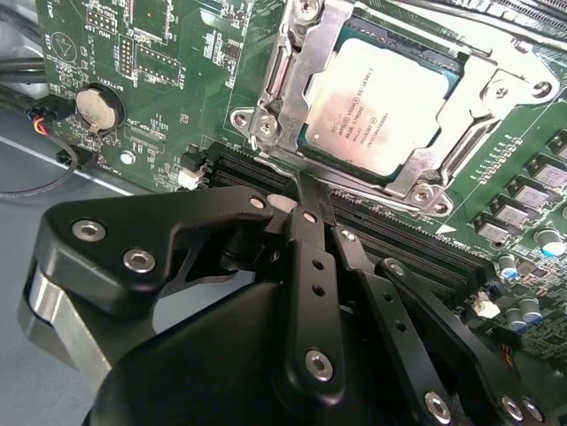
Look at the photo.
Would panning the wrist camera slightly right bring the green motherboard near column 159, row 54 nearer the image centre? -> no
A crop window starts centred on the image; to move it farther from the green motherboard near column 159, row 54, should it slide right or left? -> right
